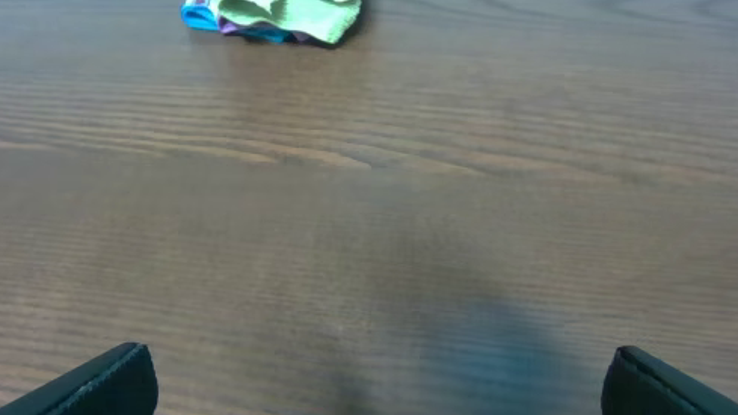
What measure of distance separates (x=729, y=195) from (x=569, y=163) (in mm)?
97

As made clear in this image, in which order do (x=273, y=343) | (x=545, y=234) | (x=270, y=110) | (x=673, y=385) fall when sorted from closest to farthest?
1. (x=673, y=385)
2. (x=273, y=343)
3. (x=545, y=234)
4. (x=270, y=110)

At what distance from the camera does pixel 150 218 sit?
0.294 metres

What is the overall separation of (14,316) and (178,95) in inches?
7.60

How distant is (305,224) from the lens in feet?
0.949

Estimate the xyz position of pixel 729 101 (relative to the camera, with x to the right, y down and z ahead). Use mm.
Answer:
(273, -80, 362)

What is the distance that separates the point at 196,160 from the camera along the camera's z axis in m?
0.327

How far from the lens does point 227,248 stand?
0.913ft

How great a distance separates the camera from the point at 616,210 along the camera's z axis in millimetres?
293

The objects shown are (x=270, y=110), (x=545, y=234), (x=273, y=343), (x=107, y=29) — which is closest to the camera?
(x=273, y=343)

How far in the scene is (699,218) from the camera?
28.7 cm

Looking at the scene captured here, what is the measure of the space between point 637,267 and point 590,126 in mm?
122

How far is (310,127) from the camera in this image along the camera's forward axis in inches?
13.74

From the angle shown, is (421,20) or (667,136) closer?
(667,136)

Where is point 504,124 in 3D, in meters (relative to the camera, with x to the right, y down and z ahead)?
(0.097, -0.060, 0.348)

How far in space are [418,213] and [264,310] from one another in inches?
4.12

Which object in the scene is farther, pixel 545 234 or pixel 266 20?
pixel 266 20

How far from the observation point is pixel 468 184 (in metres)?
0.308

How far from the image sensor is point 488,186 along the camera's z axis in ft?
1.011

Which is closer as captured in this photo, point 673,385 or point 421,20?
point 673,385

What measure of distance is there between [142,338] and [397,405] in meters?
0.128

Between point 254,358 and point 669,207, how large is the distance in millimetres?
255

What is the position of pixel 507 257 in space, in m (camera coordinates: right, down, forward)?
(0.077, 0.027, 0.271)
